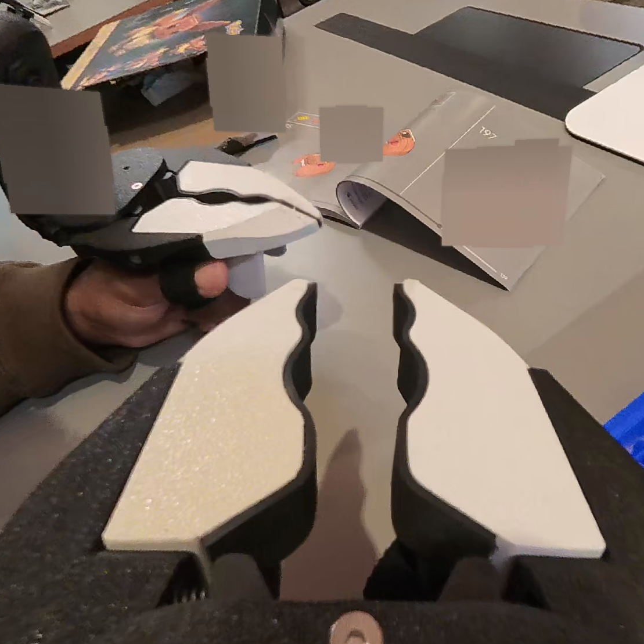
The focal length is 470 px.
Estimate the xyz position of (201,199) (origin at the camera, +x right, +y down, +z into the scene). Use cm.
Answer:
(-6.4, -6.6, 25.8)

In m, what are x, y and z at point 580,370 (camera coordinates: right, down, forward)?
(0.139, 0.026, 0.241)

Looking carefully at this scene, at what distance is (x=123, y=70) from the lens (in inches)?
21.38

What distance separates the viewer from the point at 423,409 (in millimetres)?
84

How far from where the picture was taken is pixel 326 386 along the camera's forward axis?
287 mm

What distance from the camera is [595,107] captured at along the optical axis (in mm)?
367

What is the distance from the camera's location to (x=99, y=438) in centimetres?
8.1

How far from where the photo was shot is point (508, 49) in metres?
0.475

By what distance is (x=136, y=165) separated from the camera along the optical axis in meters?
0.278

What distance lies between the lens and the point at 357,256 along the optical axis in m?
0.350

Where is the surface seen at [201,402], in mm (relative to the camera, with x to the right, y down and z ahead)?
(-21, 15, 87)

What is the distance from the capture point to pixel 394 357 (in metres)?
0.285
